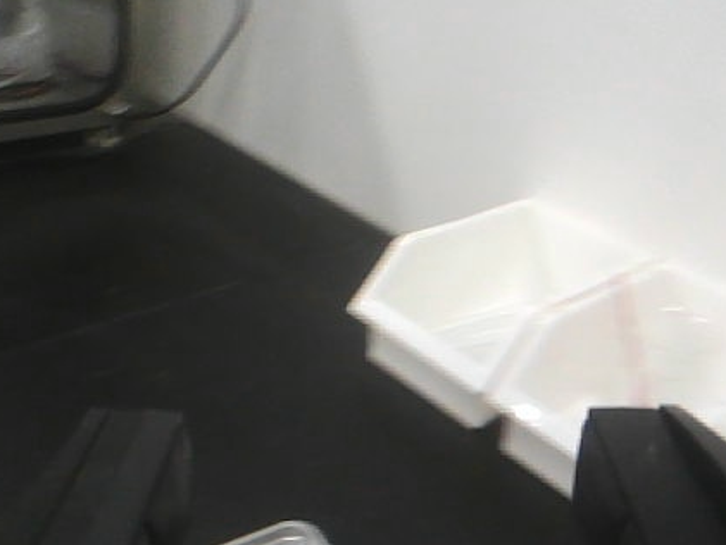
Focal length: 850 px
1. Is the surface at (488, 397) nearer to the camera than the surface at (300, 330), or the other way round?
surface at (488, 397)
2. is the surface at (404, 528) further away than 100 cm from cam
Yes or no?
No
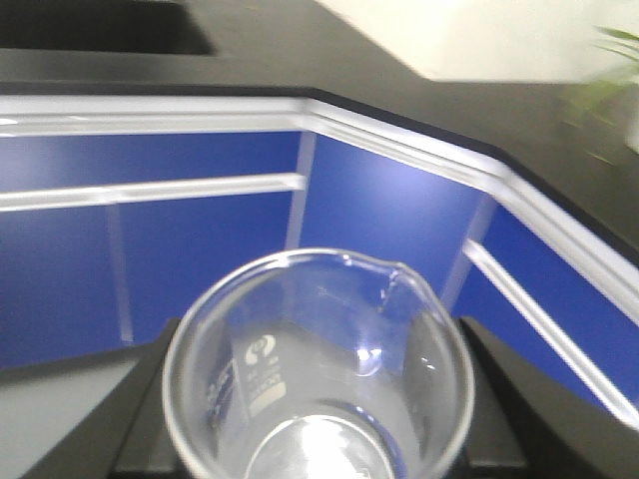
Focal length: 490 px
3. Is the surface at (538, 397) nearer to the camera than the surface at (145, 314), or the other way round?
surface at (538, 397)
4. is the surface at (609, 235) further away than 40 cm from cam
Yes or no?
Yes
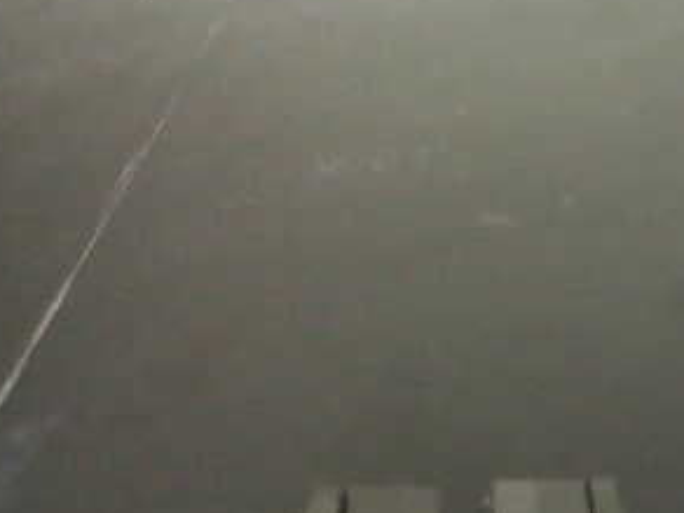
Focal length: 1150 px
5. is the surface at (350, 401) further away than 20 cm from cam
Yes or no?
Yes
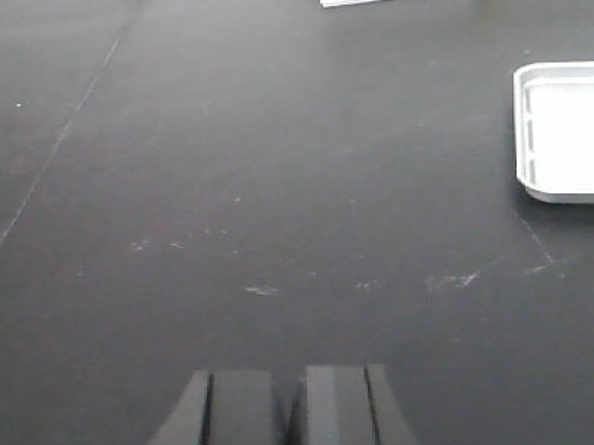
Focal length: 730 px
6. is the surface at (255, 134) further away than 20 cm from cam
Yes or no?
Yes
